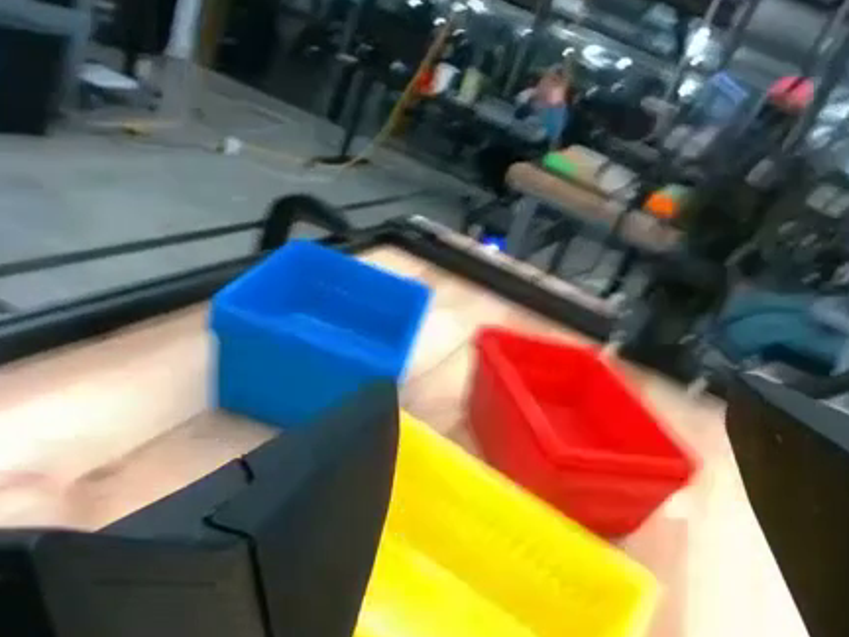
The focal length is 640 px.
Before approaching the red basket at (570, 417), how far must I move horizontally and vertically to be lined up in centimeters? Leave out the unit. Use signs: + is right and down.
(4.1, 21.3)
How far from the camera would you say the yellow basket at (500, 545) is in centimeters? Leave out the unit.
30.0
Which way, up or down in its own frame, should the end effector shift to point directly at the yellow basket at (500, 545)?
down
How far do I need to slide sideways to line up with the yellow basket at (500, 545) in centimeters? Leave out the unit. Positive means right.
-1.3
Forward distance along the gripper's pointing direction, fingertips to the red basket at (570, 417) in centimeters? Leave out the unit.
35.5
